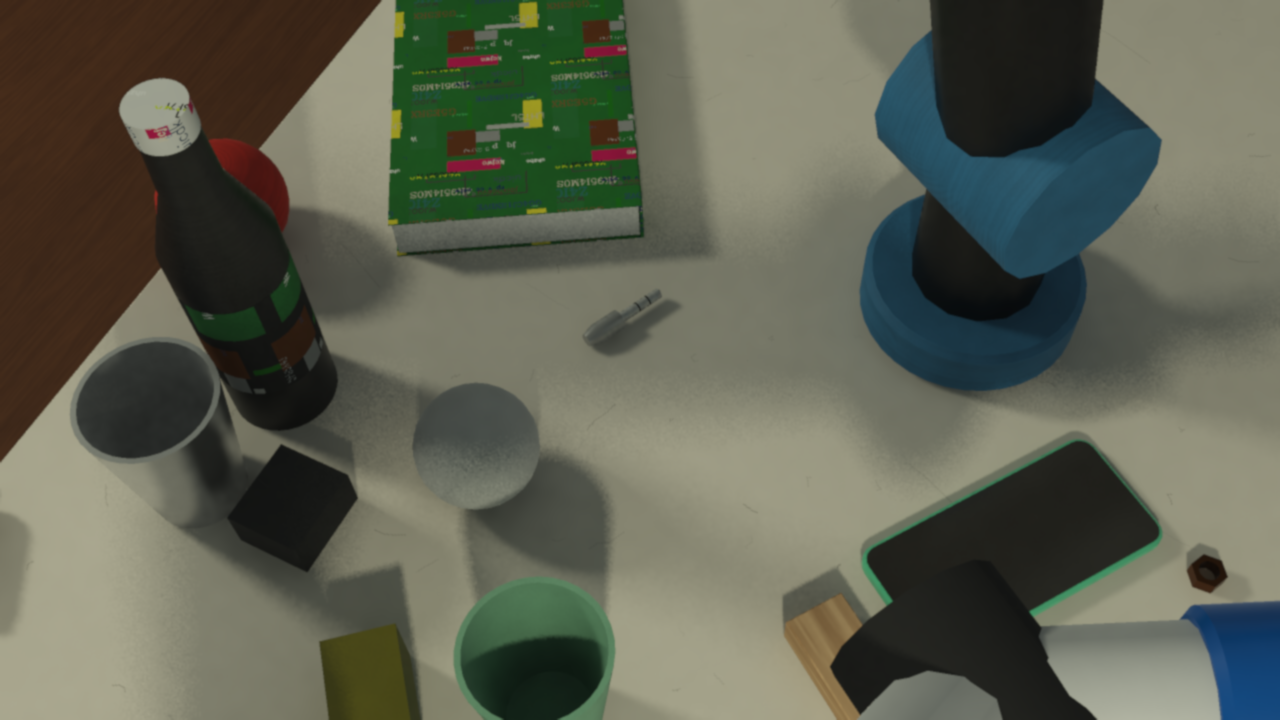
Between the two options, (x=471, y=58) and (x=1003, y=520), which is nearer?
(x=1003, y=520)

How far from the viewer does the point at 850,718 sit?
0.66 m

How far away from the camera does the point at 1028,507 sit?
725 millimetres

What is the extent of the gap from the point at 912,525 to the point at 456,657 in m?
0.26

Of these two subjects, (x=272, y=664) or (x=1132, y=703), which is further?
(x=272, y=664)

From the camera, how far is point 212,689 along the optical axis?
2.274ft

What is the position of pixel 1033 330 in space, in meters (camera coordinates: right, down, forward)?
(0.215, -0.016, 0.754)

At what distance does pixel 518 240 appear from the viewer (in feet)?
2.75

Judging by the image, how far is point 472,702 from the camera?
23.40 inches

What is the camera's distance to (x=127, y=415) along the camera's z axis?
721 mm

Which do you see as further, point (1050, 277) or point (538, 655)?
point (1050, 277)

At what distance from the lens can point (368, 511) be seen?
745 mm

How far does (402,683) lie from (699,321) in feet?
0.91

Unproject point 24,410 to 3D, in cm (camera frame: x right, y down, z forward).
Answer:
(-81.4, 6.7, 182.1)

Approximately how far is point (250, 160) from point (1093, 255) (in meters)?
0.50

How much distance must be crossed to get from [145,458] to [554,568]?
0.21 meters

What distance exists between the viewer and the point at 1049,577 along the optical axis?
0.70m
